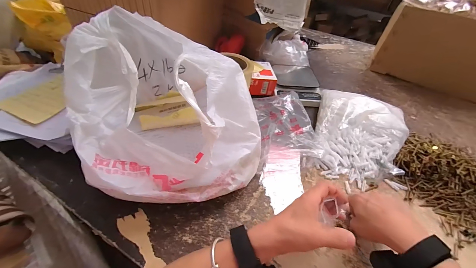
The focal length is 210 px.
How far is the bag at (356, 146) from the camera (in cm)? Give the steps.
Edges: (362, 95), (362, 190)
Actual span: about 22.7 cm
Span in the image = 190 - 95 = 95 px
Depth = focal length * actual span / span in the image = 210 * 22.7 / 95 = 50.2 cm
